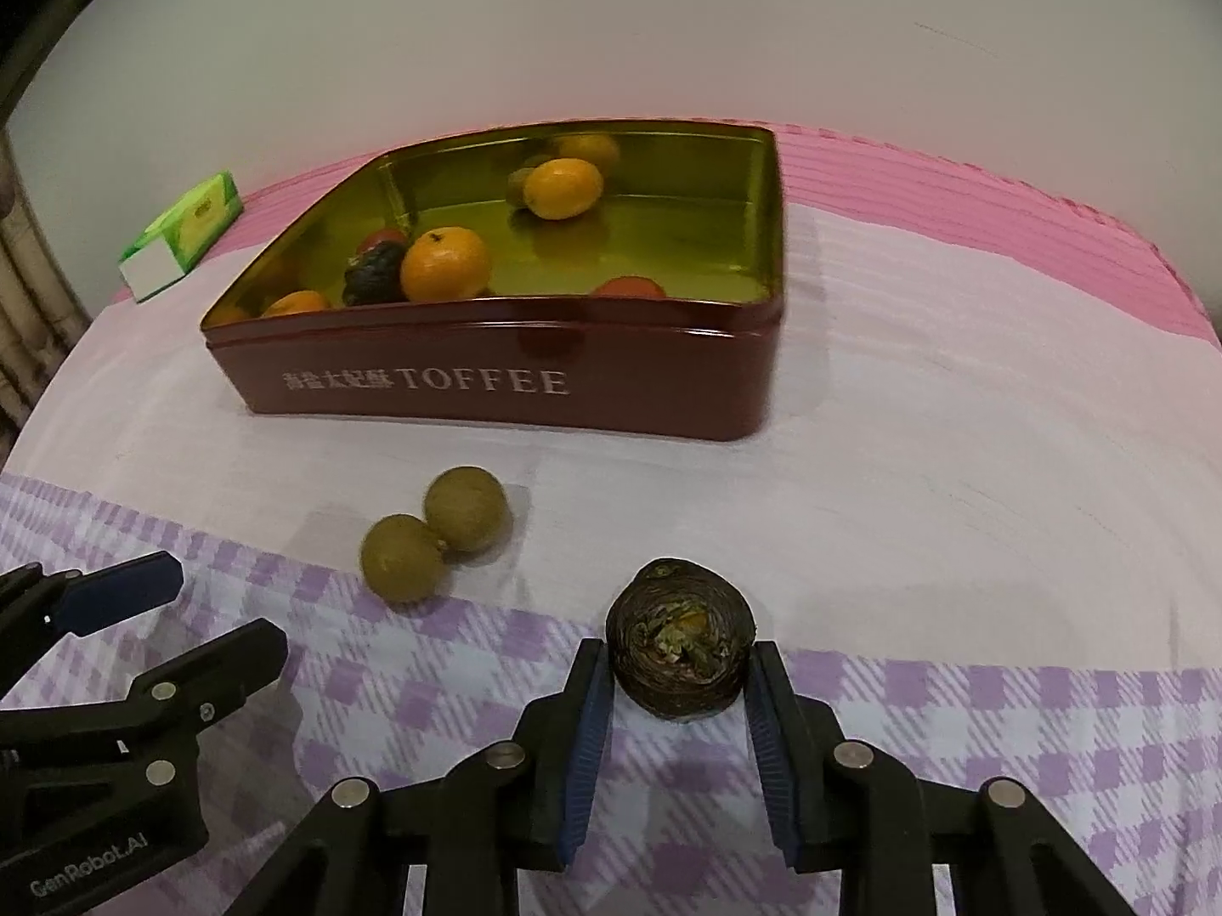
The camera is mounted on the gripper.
the shrivelled brown fruit @ (681,630) width across:
1.4 in.
the shrivelled brown fruit @ (681,630) distance from viewpoint:
4.4 in.
